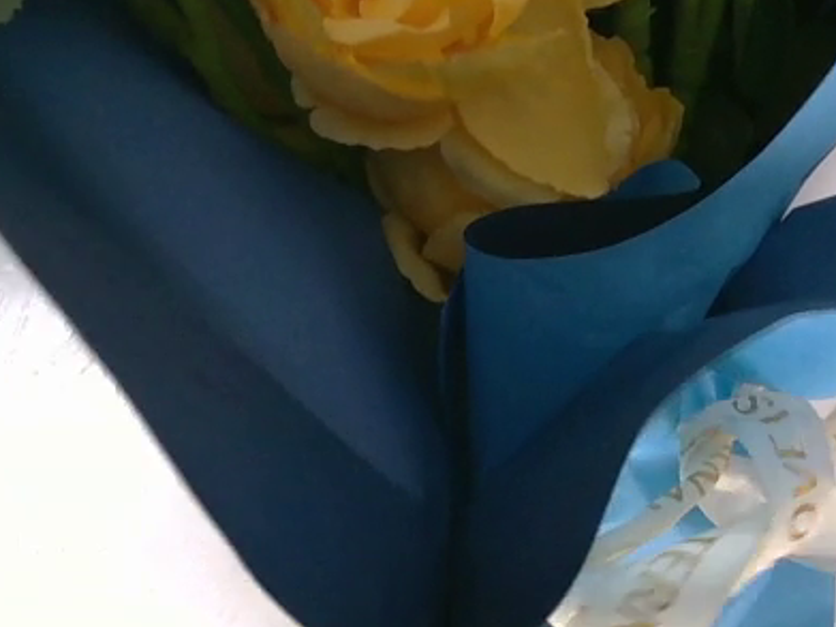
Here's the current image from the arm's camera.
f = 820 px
Q: With x increasing to the right across the image, is the x-coordinate of the ribbon @ 760,461 greater than that of the yellow rose @ 432,189?
A: Yes
Q: If a vertical line swept across the image from right to left, which would it hit last: the ribbon @ 760,461 or the yellow rose @ 432,189?
A: The yellow rose
Q: Suppose a depth sensor's output is colored so far things are bright and near things are dark. Which of the yellow rose @ 432,189 or the ribbon @ 760,461 shows up darker?
A: The yellow rose
Q: If a loop walks image rows from top to bottom, which of the ribbon @ 760,461 or the yellow rose @ 432,189 does it hit last?
A: The ribbon
